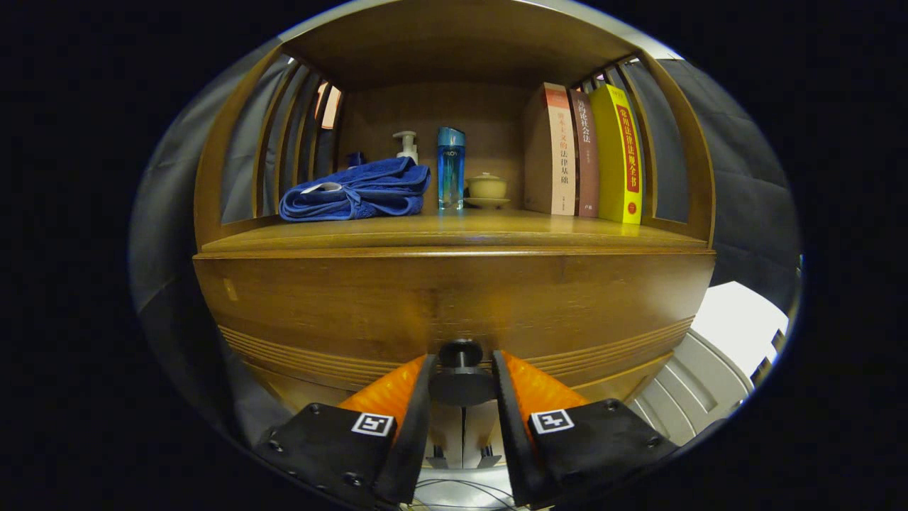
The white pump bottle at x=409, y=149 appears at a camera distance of 0.405 metres.
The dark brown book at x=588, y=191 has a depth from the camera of 0.314 metres.
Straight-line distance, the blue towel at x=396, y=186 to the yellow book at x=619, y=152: 0.315 metres.
